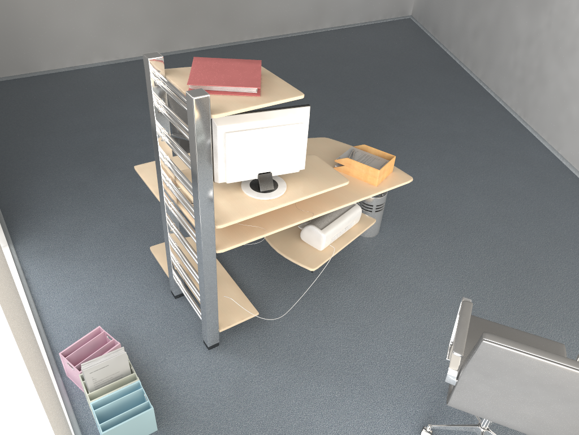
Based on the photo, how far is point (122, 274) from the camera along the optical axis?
3.36 metres

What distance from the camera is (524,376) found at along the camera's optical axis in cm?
184

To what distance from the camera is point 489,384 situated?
77.8 inches

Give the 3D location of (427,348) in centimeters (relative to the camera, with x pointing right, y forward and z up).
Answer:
(83, 302, -79)

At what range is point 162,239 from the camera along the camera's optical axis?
3668 millimetres

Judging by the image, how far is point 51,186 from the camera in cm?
411

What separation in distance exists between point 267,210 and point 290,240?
800 mm

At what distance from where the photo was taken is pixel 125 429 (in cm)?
236

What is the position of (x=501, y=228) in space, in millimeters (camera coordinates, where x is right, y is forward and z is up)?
(1702, 4030, -89)

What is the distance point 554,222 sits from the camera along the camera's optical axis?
4.13 meters

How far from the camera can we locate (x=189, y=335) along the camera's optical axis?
2997mm

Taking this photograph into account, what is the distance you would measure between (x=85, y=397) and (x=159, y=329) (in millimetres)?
551

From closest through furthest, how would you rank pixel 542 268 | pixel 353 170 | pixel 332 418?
1. pixel 332 418
2. pixel 353 170
3. pixel 542 268

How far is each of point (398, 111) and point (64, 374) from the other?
4.34 m

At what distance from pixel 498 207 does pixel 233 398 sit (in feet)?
9.24

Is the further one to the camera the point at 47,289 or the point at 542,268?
the point at 542,268

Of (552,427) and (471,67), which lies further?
(471,67)

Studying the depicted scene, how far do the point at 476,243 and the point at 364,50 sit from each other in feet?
14.1

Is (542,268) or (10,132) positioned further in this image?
(10,132)

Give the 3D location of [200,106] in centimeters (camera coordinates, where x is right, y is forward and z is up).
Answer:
(-36, 201, 44)

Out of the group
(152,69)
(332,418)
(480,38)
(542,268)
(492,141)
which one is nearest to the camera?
(152,69)

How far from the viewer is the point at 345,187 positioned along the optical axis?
9.96 feet

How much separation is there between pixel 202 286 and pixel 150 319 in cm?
64
